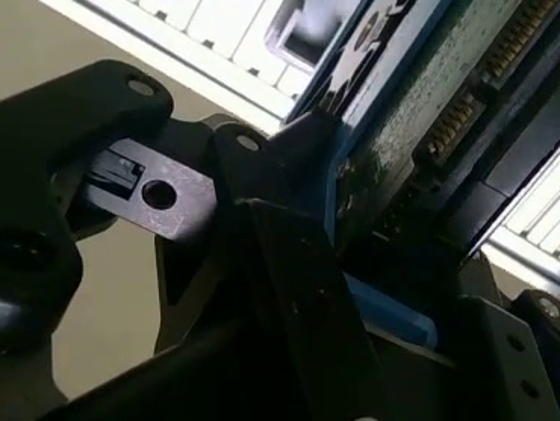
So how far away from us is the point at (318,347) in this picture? About 7.6 cm
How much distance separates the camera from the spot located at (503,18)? About 10.7 cm
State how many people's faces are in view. None, zero faces
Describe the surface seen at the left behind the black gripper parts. A plain beige surface
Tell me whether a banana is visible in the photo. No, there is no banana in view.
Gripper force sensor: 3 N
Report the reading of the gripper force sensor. The gripper force sensor reads 3 N.
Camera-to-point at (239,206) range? About 9.8 cm
